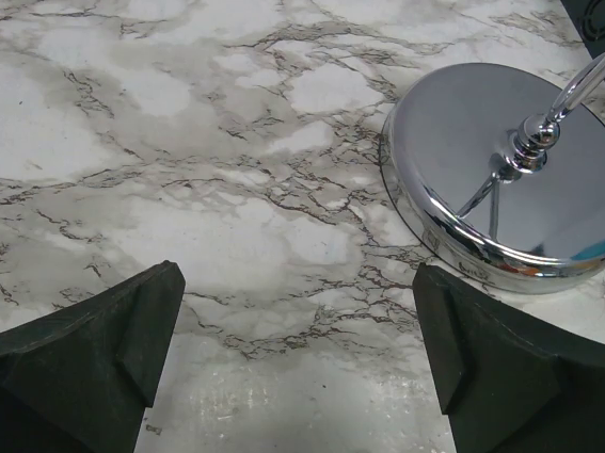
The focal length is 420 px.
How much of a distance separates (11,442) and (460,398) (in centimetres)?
9.9

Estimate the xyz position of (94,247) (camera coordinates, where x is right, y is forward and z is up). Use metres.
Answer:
(-0.094, 0.191, -0.010)

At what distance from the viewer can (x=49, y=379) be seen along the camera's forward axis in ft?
0.27

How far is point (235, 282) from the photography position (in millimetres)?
193

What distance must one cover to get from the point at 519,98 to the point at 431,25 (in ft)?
0.32

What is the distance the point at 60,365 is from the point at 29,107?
189 mm

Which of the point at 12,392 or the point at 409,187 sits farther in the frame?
the point at 409,187

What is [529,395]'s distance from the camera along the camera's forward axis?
0.07 meters

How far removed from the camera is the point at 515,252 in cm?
19.8

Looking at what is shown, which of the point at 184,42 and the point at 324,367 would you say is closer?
the point at 324,367

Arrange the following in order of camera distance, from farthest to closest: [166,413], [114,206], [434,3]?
[434,3] > [114,206] > [166,413]

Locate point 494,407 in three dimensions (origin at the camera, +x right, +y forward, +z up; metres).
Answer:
(0.041, 0.089, -0.039)

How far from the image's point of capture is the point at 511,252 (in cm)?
19.8

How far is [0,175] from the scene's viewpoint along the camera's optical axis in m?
0.20

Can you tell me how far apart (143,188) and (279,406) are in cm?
12.1

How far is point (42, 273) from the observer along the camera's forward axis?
7.20 inches

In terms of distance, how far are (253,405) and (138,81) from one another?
18.4cm

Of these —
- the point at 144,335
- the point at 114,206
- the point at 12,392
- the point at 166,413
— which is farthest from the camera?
the point at 114,206

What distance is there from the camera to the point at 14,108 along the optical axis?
219 millimetres

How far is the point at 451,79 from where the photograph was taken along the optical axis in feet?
0.80

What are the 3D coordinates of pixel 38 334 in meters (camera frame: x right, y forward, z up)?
(-0.054, 0.086, -0.022)

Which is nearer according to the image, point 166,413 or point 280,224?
point 166,413

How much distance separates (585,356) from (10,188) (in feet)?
0.76
